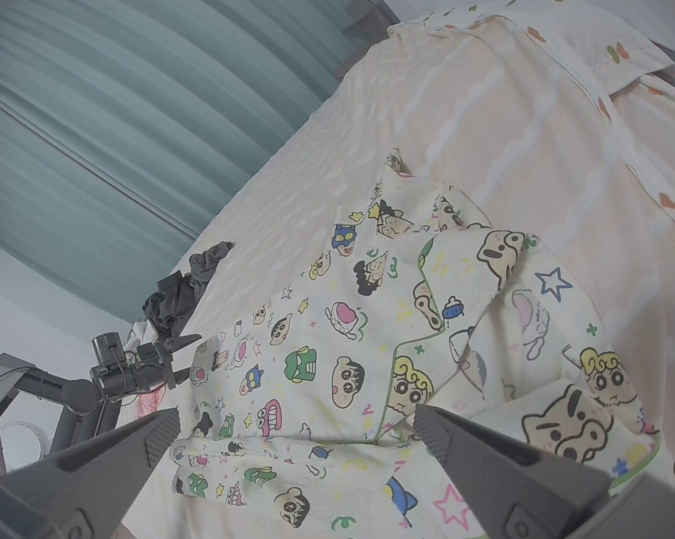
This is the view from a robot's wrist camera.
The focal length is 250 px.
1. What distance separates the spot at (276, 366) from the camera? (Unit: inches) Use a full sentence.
The spot at (276, 366) lies at roughly 12.0 inches from the camera.
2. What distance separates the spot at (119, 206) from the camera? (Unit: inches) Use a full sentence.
The spot at (119, 206) lies at roughly 52.0 inches from the camera.
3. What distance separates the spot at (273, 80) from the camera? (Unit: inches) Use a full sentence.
The spot at (273, 80) lies at roughly 43.8 inches from the camera.
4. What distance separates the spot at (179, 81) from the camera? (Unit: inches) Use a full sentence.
The spot at (179, 81) lies at roughly 38.4 inches from the camera.
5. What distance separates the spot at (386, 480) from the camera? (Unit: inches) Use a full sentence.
The spot at (386, 480) lies at roughly 5.3 inches from the camera.
